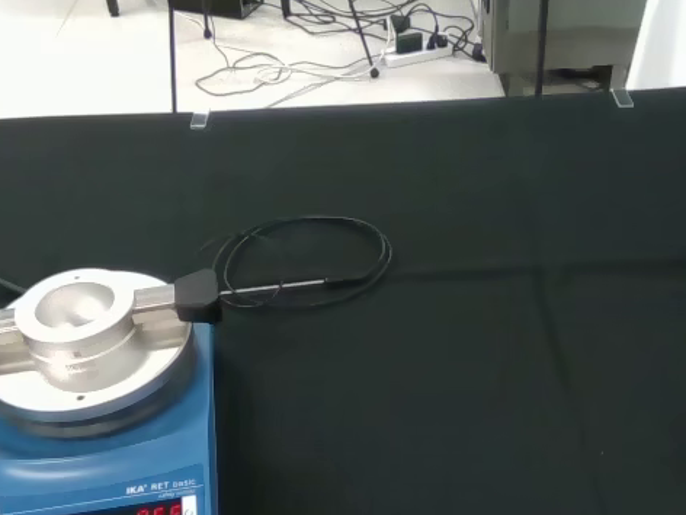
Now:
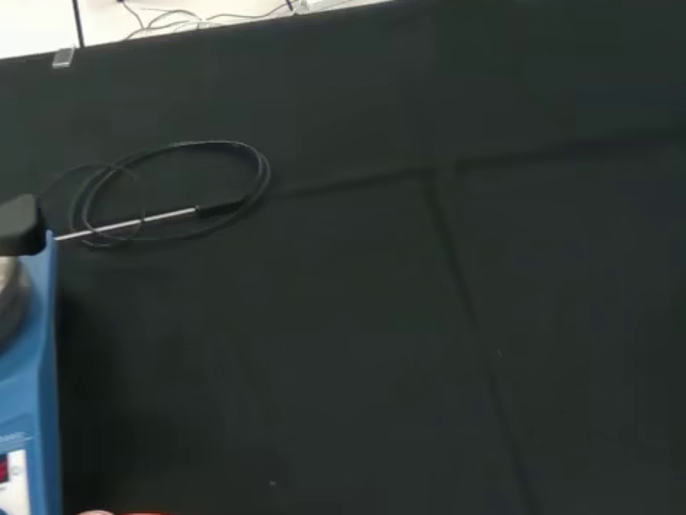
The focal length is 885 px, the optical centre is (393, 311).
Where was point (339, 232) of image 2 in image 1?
[454, 317]
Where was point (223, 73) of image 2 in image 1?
[346, 152]
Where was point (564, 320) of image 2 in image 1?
[661, 427]
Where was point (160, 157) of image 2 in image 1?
[291, 228]
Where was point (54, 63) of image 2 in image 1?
[191, 124]
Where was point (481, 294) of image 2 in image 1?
[585, 393]
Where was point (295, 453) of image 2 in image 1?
out of view
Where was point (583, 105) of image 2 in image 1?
[680, 221]
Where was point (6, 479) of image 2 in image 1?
out of view
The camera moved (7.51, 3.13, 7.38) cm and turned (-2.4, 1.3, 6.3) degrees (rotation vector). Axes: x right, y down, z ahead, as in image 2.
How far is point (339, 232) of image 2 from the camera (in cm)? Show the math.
Same point in image 1: (454, 317)
Lens distortion: small
With the camera's turn undone = (454, 317) rotated by (2.4, -1.3, -6.3) degrees = (432, 274)
Shift in x = 432 − 339 = 93 px
Pixels from centre = 432 − 393 = 39 px
Depth = (focal length × move right − pixels from centre × move ahead) / shift = (885 × 7.51 − 39 × 7.38) / 93 = (6646.35 − 287.82) / 93 = 6358.53 / 93 = 68.4 cm
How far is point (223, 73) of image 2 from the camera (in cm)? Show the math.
Same point in image 1: (346, 152)
Lens distortion: small
With the camera's turn undone = (346, 152) rotated by (2.4, -1.3, -6.3) degrees = (306, 121)
Shift in x = 306 − 223 = 83 px
Pixels from centre = 306 − 393 = -87 px
Depth = (focal length × move right − pixels from centre × move ahead) / shift = (885 × 7.51 − (-87) × 7.38) / 83 = (6646.35 − (-642.06)) / 83 = 7288.41 / 83 = 87.8 cm
